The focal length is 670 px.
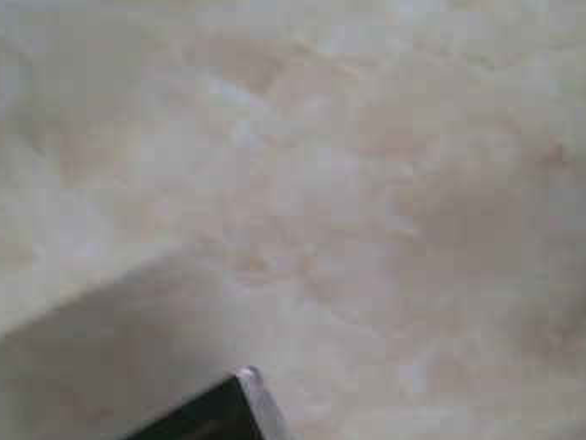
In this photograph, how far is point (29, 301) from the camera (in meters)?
0.254

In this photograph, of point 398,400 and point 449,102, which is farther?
point 449,102

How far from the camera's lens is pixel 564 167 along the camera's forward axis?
320mm

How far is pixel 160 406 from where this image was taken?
10.09 inches

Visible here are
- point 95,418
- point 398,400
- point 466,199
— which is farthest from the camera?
point 466,199

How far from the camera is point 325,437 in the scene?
0.269 metres

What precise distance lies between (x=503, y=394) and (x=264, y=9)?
0.199 m

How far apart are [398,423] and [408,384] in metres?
0.017

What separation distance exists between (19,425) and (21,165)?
0.333 feet

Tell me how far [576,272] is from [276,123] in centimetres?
15.4

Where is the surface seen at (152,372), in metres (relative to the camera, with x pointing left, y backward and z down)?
(0.056, -0.258, 0.060)

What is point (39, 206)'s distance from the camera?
0.262 metres

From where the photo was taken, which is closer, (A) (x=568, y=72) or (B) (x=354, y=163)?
(B) (x=354, y=163)

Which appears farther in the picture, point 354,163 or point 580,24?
point 580,24

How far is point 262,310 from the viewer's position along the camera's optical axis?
0.898 ft

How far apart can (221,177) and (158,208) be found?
0.096 feet

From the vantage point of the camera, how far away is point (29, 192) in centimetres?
26.2

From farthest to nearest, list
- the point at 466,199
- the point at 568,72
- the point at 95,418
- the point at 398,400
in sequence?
the point at 568,72 > the point at 466,199 > the point at 398,400 > the point at 95,418

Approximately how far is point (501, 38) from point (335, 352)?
6.65 inches

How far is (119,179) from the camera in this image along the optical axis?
0.271 metres

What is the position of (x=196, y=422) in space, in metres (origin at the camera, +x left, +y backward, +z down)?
(0.030, -0.201, 0.062)

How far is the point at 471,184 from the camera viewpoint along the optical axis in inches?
12.08

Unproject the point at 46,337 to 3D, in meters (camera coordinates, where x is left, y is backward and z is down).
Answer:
(0.096, -0.252, 0.045)
